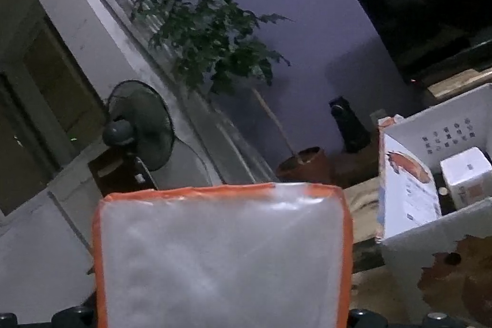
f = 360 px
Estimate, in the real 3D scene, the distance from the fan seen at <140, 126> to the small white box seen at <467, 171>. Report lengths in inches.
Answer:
57.7 inches.
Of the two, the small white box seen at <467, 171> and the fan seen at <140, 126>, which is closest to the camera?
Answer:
The small white box.
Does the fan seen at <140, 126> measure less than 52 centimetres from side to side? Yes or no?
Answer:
Yes.
